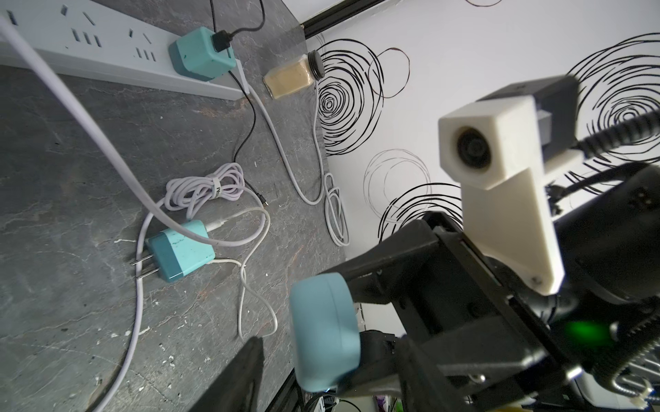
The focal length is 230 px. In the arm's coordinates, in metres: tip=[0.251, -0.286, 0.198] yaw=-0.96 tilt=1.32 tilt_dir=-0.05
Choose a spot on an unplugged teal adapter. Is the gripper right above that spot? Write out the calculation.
Unplugged teal adapter: pixel (182, 255)
Where the gripper would land: (80, 329)
Error right in the picture: about 0.041 m
Error up in the picture: about 0.055 m
Picture right, in the arm's axes = (cos(yaw), sin(yaw)) = (cos(-0.96), sin(-0.96)) = (0.574, -0.819)
Picture up, in the arm's axes = (-sin(yaw), cos(yaw)) = (0.819, 0.574)
Move = error right * picture right + error up * picture up = 0.041 * (0.574, -0.819) + 0.055 * (0.819, 0.574) = (0.069, -0.002) m
Target = tip + move = (0.251, -0.286) + (0.069, -0.002) = (0.320, -0.288) m
Distance to move = sqrt(0.069^2 + (-0.002)^2) = 0.069 m
Lined up (within 0.02 m)? 0.069 >= 0.02, so no
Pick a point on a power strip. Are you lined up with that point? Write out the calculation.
Power strip: pixel (92, 42)
Where the gripper would land: (80, 329)
Error right in the picture: about -0.064 m (measured parallel to the ground, though from here the point appears right of the landing spot)
Error up in the picture: about 0.182 m
Picture right, in the arm's axes = (cos(yaw), sin(yaw)) = (cos(-0.96), sin(-0.96)) = (0.574, -0.819)
Picture up, in the arm's axes = (-sin(yaw), cos(yaw)) = (0.819, 0.574)
Move = error right * picture right + error up * picture up = -0.064 * (0.574, -0.819) + 0.182 * (0.819, 0.574) = (0.112, 0.157) m
Target = tip + move = (0.251, -0.286) + (0.112, 0.157) = (0.363, -0.129) m
Distance to move = sqrt(0.112^2 + 0.157^2) = 0.193 m
Lined up (within 0.02 m)? 0.193 >= 0.02, so no
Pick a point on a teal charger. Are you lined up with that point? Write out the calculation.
Teal charger: pixel (198, 62)
Where the gripper would land: (80, 329)
Error right in the picture: about -0.008 m (measured parallel to the ground, though from here the point appears right of the landing spot)
Error up in the picture: about 0.215 m
Picture right, in the arm's axes = (cos(yaw), sin(yaw)) = (cos(-0.96), sin(-0.96)) = (0.574, -0.819)
Picture up, in the arm's axes = (-sin(yaw), cos(yaw)) = (0.819, 0.574)
Move = error right * picture right + error up * picture up = -0.008 * (0.574, -0.819) + 0.215 * (0.819, 0.574) = (0.171, 0.130) m
Target = tip + move = (0.251, -0.286) + (0.171, 0.130) = (0.422, -0.156) m
Distance to move = sqrt(0.171^2 + 0.130^2) = 0.215 m
Lined up (within 0.02 m)? 0.215 >= 0.02, so no
